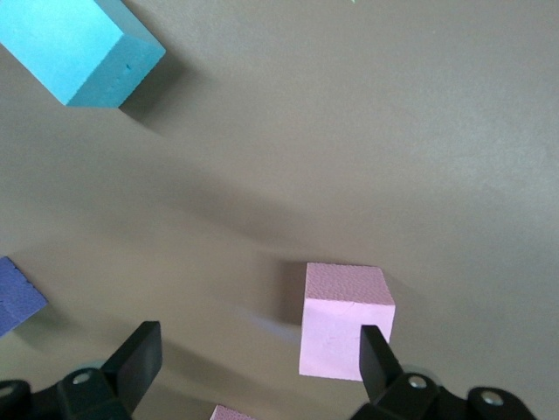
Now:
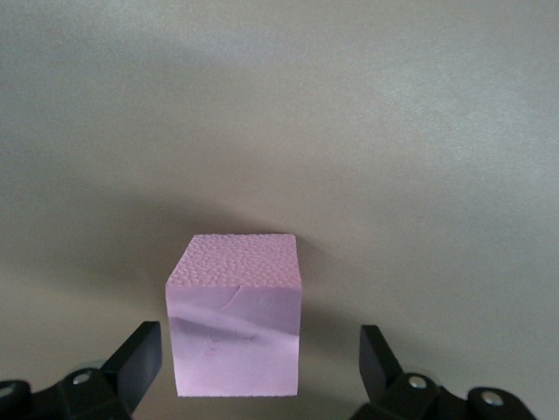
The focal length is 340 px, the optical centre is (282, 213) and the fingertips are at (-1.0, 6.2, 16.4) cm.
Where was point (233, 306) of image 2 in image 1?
[347, 315]
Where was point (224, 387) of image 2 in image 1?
[332, 371]
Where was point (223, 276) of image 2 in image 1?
[340, 295]
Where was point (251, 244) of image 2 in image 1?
[350, 273]
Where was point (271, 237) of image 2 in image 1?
[363, 268]
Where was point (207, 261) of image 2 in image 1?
[325, 283]
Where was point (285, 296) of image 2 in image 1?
[383, 311]
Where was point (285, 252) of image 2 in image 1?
[377, 281]
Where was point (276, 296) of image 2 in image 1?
[377, 311]
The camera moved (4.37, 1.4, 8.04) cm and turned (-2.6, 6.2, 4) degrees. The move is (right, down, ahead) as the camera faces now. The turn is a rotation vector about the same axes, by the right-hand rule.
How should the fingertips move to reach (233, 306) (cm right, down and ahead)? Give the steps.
In image 1: (347, 315)
Lens distortion: small
Corrected for the turn = (347, 315) rotated by (2.6, -6.2, -4) degrees = (315, 294)
Parallax in x = 315 − 233 = 82 px
Pixels from centre = 315 − 282 = 33 px
Depth = (focal length × move right − pixels from centre × move ahead) / parallax = (340 × 4.37 − 33 × 8.04) / 82 = (1485.8 − 265.32) / 82 = 1220.48 / 82 = 14.9 cm
Right of the camera = (x − centre x) × depth / focal length = (233 − 282) × 14.9 / 340 = -2.1 cm
Down from the camera = (y − centre y) × depth / focal length = (306 − 213) × 14.9 / 340 = 4.1 cm
From the fingertips = (right, down, depth) − fingertips = (-2.1, 4.1, 14.9) − (-1.0, 6.2, 16.4) = (-1.1, -2.1, -1.5) cm
Between the fingers? no
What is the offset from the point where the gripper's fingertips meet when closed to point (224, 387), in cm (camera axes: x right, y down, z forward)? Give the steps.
In image 1: (332, 371)
Lens distortion: small
Corrected for the turn = (332, 371) rotated by (2.6, -6.2, -4) degrees = (304, 348)
Parallax in x = 304 − 224 = 80 px
Pixels from centre = 304 − 282 = 22 px
Depth = (focal length × move right − pixels from centre × move ahead) / parallax = (340 × 4.37 − 22 × 8.04) / 80 = (1485.8 − 176.88) / 80 = 1308.92 / 80 = 16.4 cm
Right of the camera = (x − centre x) × depth / focal length = (224 − 282) × 16.4 / 340 = -2.8 cm
Down from the camera = (y − centre y) × depth / focal length = (387 − 213) × 16.4 / 340 = 8.4 cm
From the fingertips = (right, down, depth) − fingertips = (-2.8, 8.4, 16.4) − (-1.0, 6.2, 16.4) = (-1.8, 2.2, 0.0) cm
Between the fingers? no
